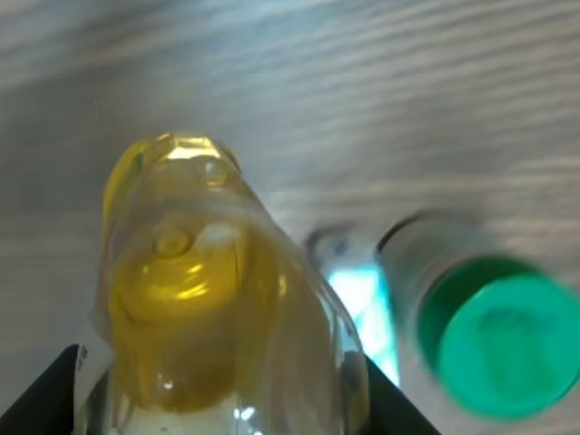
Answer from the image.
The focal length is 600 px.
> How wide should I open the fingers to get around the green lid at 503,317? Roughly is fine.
7 cm
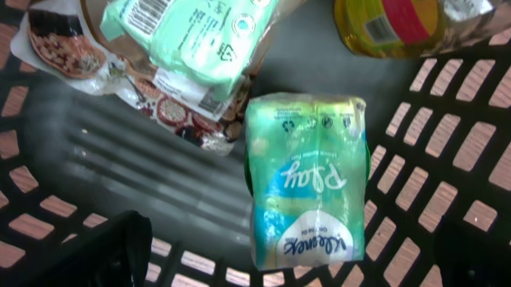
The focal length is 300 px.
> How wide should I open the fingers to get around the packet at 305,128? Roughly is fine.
5 cm
